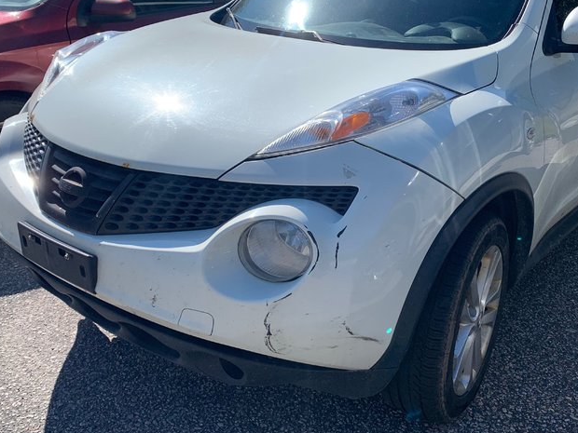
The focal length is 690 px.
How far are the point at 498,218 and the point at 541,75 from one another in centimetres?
66

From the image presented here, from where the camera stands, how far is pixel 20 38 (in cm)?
408

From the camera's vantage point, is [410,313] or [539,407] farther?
[539,407]

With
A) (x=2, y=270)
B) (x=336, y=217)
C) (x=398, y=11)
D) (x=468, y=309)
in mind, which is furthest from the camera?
(x=2, y=270)

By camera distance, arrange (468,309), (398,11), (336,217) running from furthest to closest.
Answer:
(398,11) > (468,309) > (336,217)

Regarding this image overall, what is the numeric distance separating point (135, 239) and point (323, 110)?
676mm

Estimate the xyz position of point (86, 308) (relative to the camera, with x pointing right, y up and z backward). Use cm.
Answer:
(-65, -29, -230)

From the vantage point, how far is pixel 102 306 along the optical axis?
220 cm

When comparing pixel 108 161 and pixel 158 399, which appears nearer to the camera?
pixel 108 161

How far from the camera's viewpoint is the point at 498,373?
107 inches

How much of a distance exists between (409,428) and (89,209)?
1.30m

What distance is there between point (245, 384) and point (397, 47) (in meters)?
1.33

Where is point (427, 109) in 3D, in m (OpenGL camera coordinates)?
(0.44, 0.34, -2.12)

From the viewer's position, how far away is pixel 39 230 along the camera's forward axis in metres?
2.30

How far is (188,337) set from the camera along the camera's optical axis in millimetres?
2045

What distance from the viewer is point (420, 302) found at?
1.99m

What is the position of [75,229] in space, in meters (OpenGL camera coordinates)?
(-0.66, -0.04, -2.19)

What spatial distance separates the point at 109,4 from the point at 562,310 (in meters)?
3.11

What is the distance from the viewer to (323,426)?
2.44 meters

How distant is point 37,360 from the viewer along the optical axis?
2.84m

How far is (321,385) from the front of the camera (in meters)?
2.04

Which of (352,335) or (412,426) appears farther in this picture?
(412,426)

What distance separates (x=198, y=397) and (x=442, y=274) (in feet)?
3.46
